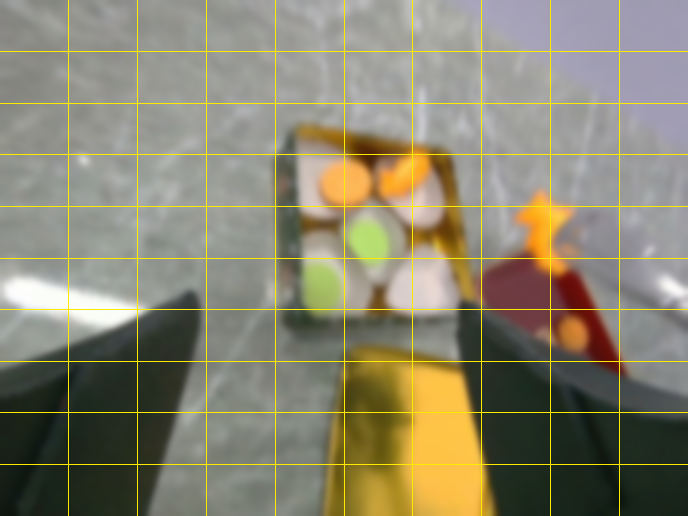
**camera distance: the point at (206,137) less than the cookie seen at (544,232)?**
no

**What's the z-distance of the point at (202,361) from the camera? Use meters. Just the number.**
0.345

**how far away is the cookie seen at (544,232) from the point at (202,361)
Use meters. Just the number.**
0.276

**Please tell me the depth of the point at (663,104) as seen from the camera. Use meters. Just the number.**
0.714

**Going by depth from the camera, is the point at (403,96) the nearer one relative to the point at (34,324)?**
no

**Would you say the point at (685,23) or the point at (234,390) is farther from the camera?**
point at (685,23)

